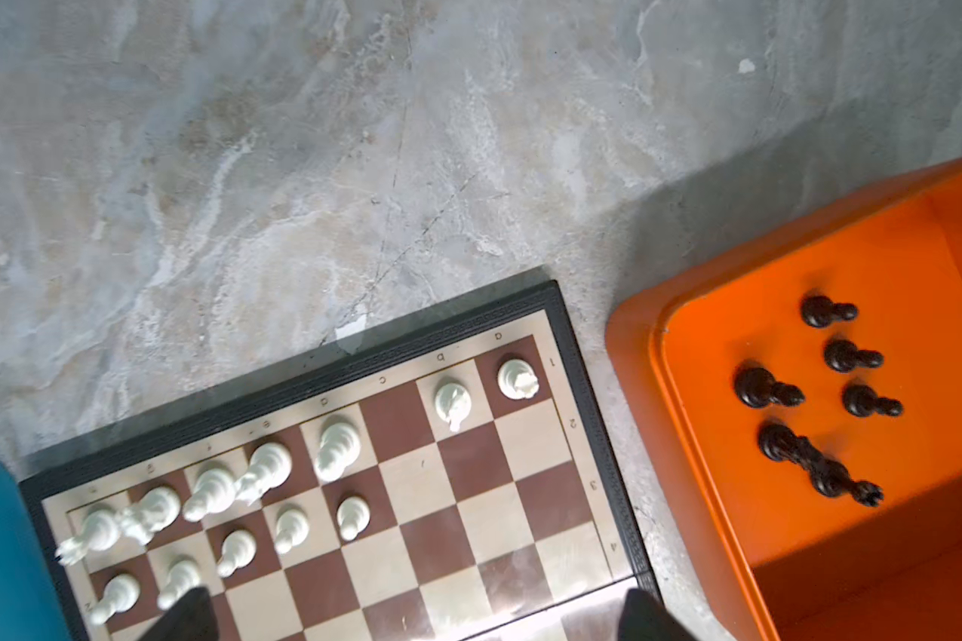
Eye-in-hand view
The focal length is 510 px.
Prompt: Suppose I mirror this picture across its vertical axis. Would the glossy white plastic pawn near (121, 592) then appear on the left or right?
Response: Right.

Prompt: If a tool sits on the right side of the glossy white plastic pawn in the camera's view and pushes it sideways, will the glossy white plastic pawn move away from the gripper?
Response: Yes.

